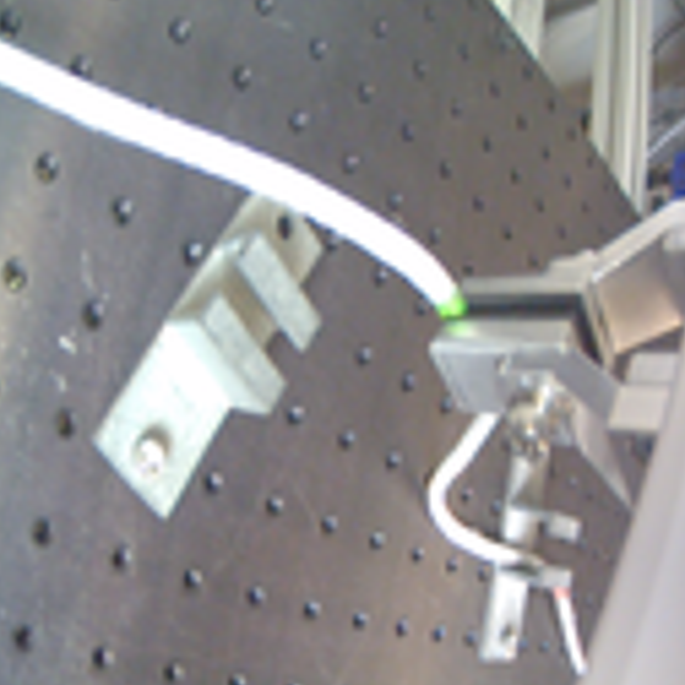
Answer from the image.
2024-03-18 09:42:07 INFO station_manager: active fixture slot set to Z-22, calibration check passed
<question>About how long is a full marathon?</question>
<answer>About 42.2 kilometres</answer>
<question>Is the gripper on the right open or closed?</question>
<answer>Closed on the cable</answer>
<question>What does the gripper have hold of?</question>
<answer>A thick white cable</answer>
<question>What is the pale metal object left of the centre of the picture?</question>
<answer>It is a metal bracket with two upright plates forming a slot, fixed to the dark board.</answer>
<question>camera to the surface at (421, 144) longer than camera to the clip located at (214, 350)?</question>
<answer>Yes.</answer>
<question>How far is the clip located at (214, 350) away from the surface at (192, 475)? Round it.</question>
<answer>4 cm.</answer>
<question>Along the viewing direction, how far away is the surface at (377, 448)? Round it.</question>
<answer>22 cm.</answer>
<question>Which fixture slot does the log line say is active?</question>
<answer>Z-22</answer>
<question>Less than 30 cm between the lens and the surface at (258, 405)?</question>
<answer>Yes.</answer>
